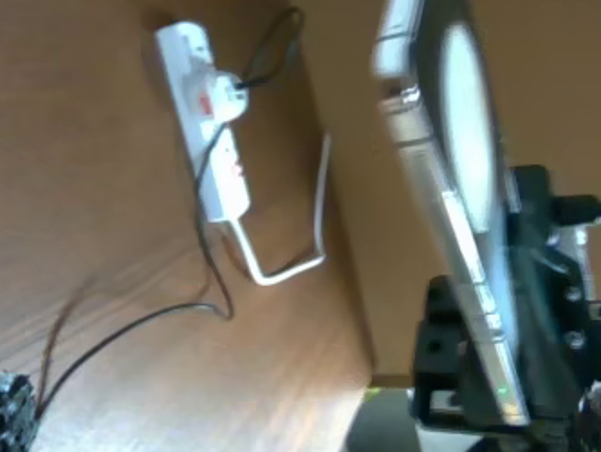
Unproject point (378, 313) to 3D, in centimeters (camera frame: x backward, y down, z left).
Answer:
(-105.3, 15.6, -13.9)

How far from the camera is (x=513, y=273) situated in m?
0.195

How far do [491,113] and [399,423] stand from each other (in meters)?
2.654

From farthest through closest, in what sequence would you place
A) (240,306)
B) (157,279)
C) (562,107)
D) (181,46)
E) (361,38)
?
1. (361,38)
2. (562,107)
3. (240,306)
4. (181,46)
5. (157,279)

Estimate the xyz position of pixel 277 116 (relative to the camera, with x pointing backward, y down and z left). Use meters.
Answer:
(-0.827, -0.155, 0.033)

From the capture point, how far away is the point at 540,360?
21.0cm

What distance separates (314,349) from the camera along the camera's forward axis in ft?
2.728

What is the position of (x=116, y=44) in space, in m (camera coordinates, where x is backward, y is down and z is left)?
(-0.530, -0.165, 0.167)

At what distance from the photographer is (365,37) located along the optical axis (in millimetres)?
919

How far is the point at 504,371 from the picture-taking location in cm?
18.7

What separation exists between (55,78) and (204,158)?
0.596 ft

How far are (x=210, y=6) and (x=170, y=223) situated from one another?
0.958ft

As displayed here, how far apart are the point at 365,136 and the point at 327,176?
9.1 centimetres

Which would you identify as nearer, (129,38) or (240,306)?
(129,38)

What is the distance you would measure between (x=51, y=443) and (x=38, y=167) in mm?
194

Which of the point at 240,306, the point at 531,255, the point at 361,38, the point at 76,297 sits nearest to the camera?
the point at 531,255

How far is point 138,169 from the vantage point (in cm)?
53.4

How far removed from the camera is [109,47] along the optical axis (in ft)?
1.711

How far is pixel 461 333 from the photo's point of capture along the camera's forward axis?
26.9 cm

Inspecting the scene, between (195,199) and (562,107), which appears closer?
(195,199)

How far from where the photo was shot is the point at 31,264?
1.353 feet

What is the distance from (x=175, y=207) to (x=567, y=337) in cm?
41.9

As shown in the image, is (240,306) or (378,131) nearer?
(240,306)
